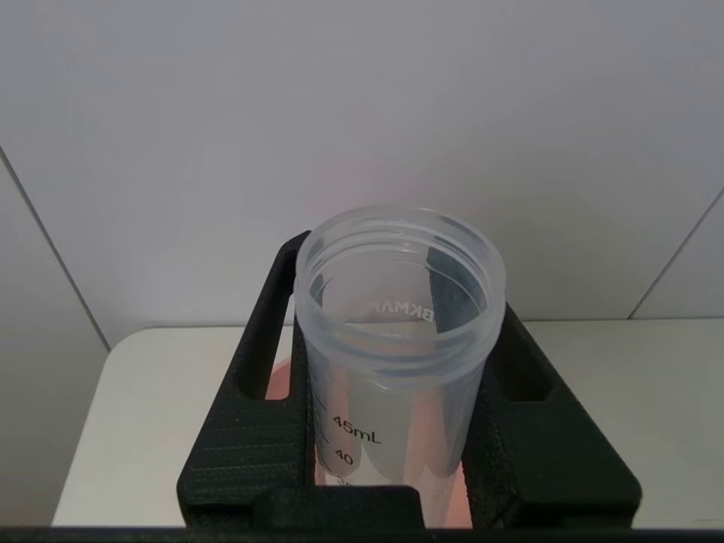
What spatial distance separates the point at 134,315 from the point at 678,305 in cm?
40.0

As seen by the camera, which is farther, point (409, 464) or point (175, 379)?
point (175, 379)

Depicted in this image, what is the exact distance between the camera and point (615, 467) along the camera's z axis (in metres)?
0.07

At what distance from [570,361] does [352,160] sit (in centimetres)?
21.9

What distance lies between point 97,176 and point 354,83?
0.14 metres

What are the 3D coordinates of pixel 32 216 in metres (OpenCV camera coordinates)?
(-0.185, -0.031, 0.260)

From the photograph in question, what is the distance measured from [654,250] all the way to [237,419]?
0.33 m

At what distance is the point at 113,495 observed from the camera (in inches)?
10.81

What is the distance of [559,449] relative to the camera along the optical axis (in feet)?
0.23

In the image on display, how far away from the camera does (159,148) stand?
9.40 inches

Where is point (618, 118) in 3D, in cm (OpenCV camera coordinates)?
(12.9, -7.8, 25.2)

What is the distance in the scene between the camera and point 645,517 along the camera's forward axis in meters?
0.29

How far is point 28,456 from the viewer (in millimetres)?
476

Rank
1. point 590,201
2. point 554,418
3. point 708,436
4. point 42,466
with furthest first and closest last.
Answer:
point 42,466 > point 708,436 > point 590,201 > point 554,418

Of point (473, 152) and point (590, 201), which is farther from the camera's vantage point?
point (590, 201)

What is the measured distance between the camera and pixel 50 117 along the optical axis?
0.22 m

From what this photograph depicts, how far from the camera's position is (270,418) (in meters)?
0.07

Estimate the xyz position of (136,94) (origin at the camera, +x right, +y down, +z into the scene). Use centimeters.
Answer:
(-10.4, -8.2, 21.7)

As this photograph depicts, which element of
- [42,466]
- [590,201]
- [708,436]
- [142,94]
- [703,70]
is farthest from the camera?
[42,466]

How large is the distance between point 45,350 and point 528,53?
1.226 ft

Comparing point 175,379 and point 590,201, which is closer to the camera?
point 590,201

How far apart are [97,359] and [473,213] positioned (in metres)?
0.30

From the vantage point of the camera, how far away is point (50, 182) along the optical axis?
0.25 m
